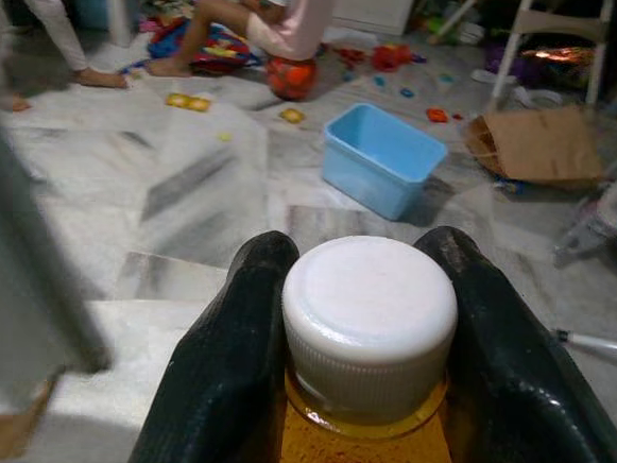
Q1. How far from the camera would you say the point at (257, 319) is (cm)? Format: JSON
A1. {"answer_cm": 6.4}

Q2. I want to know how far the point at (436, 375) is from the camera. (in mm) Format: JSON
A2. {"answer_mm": 67}

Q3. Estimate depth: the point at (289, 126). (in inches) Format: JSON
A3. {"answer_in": 55.3}

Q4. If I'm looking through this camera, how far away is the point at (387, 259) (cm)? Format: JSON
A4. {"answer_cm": 7.2}

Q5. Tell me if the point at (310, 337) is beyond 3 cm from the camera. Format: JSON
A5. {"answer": true}

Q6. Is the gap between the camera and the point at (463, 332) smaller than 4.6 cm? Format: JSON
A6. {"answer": false}

